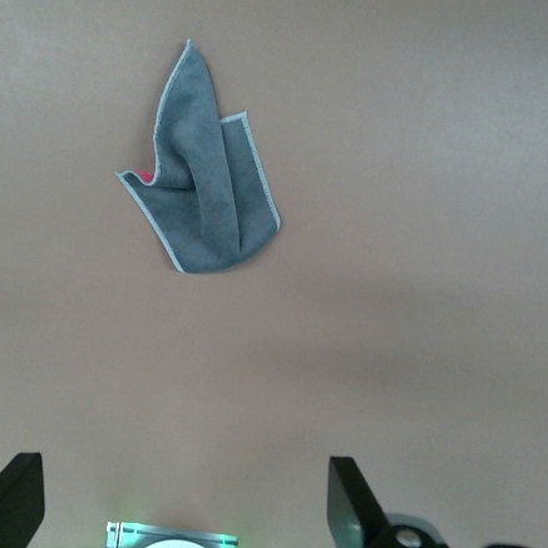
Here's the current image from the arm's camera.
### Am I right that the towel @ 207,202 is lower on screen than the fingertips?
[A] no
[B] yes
A

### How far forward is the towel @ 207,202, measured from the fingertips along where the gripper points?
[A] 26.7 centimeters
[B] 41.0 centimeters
B

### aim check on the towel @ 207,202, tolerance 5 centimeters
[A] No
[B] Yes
A

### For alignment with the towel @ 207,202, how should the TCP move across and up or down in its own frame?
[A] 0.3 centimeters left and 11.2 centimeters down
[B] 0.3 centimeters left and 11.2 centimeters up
B

